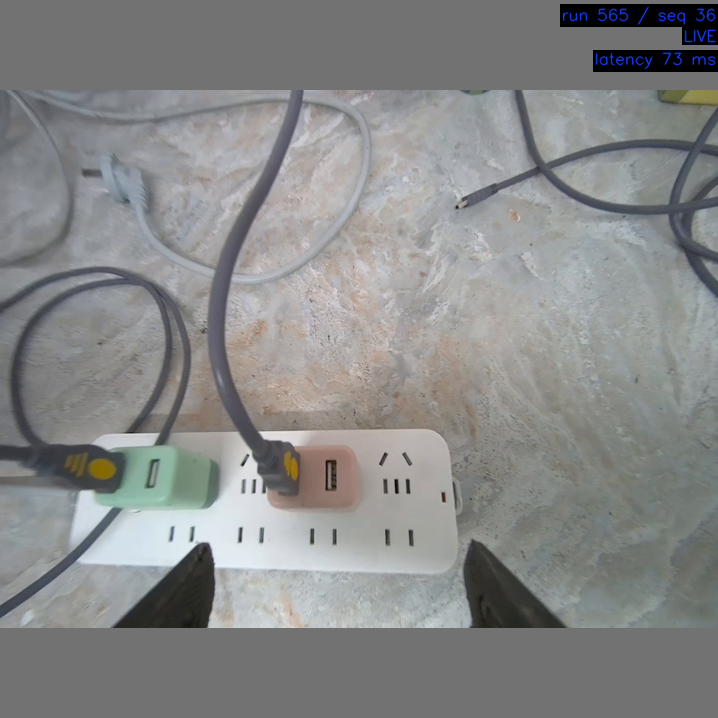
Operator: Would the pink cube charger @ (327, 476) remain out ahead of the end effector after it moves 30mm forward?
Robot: Yes
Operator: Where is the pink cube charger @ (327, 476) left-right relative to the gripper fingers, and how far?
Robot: Left 4mm
